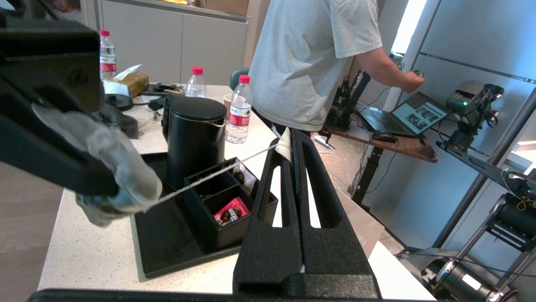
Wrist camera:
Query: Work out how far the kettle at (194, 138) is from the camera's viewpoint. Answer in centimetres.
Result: 55.1 centimetres
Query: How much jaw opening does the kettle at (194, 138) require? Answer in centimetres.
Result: 12.0 centimetres
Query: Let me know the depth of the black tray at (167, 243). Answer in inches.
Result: 19.0 inches
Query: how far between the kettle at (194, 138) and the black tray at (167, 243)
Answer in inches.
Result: 8.1 inches
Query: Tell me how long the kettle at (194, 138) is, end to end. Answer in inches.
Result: 6.7 inches
